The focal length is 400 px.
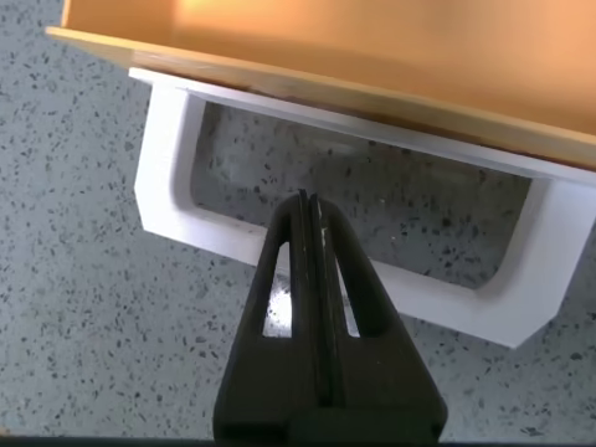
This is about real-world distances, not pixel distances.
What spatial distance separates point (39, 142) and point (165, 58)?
0.407 feet

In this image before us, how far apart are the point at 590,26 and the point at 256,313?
5.95 inches

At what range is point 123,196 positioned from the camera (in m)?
0.19

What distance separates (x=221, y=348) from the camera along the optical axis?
183 mm

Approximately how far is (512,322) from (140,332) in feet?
0.52

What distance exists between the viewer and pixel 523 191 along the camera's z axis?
15.7 cm

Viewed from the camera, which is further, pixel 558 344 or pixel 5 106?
pixel 5 106

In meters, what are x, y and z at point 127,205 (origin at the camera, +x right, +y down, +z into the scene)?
(-0.081, -0.009, 0.187)

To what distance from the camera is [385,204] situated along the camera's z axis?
0.544 ft

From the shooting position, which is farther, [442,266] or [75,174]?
[75,174]

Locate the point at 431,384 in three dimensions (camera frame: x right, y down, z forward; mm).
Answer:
(23, 28, 70)

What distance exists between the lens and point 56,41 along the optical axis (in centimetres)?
18.8

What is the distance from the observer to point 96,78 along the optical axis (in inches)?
7.31

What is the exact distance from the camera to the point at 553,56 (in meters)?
0.15

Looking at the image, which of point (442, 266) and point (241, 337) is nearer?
point (241, 337)

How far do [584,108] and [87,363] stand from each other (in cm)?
24.0

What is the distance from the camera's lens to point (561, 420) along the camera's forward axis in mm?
159

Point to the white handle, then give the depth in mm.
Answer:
(253, 236), 143 mm
